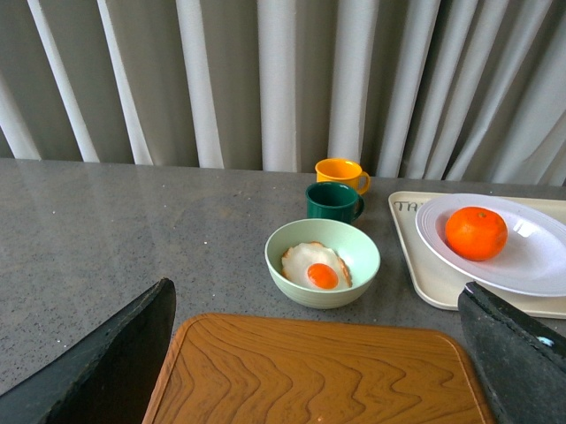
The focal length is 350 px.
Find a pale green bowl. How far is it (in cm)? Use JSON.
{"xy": [358, 251], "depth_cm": 43.2}
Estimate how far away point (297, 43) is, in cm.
55.3
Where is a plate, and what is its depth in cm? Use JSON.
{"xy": [529, 267], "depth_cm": 45.9}
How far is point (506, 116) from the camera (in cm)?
62.5
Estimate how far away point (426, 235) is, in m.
0.48
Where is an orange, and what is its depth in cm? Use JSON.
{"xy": [476, 230], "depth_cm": 44.3}
